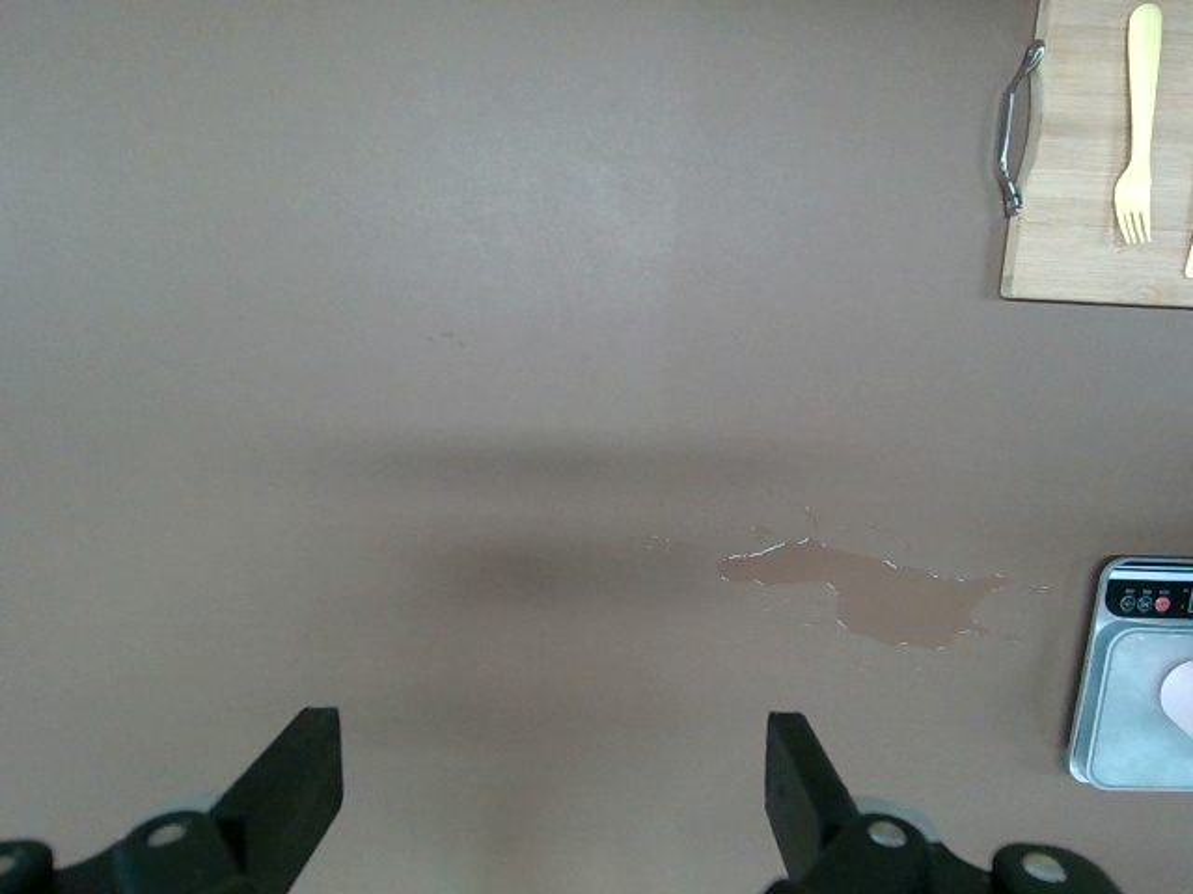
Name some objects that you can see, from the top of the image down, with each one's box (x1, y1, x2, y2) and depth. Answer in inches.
1. wooden tray: [1001, 0, 1193, 307], 21.0 in
2. wooden fork: [1113, 4, 1161, 244], 20.5 in
3. brown liquid spill: [718, 538, 1005, 650], 23.4 in
4. silver digital kitchen scale: [1070, 557, 1193, 792], 23.1 in

